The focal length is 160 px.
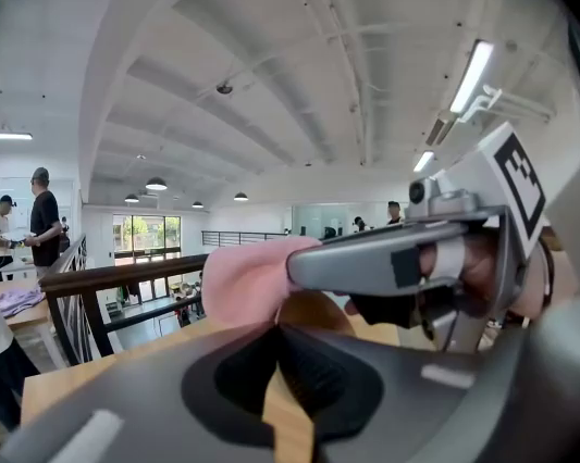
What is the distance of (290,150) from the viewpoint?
5.453 metres

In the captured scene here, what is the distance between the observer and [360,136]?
3.658 meters

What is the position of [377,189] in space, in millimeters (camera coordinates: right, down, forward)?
(3073, -1488, 5458)

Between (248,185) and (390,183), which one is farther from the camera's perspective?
(248,185)

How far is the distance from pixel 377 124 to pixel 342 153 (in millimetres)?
1950

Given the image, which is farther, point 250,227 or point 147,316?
point 250,227

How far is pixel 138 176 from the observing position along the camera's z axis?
4.791m

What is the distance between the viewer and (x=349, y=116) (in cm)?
329.0

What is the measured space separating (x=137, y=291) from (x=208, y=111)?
26.517ft

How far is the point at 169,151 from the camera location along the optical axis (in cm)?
413.2

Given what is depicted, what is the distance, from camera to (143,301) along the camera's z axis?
18.824 feet

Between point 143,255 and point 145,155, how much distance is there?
4558 millimetres

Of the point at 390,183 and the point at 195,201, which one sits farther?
the point at 195,201

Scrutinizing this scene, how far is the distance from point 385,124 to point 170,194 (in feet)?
25.964

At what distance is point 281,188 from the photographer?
21.639 feet

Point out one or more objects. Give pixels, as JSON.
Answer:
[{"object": "cloth", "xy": [242, 277]}, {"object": "bowl", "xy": [316, 309]}]

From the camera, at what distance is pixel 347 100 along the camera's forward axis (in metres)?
2.752

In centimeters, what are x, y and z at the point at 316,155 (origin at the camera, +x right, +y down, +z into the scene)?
(98.1, -277.0, 576.4)
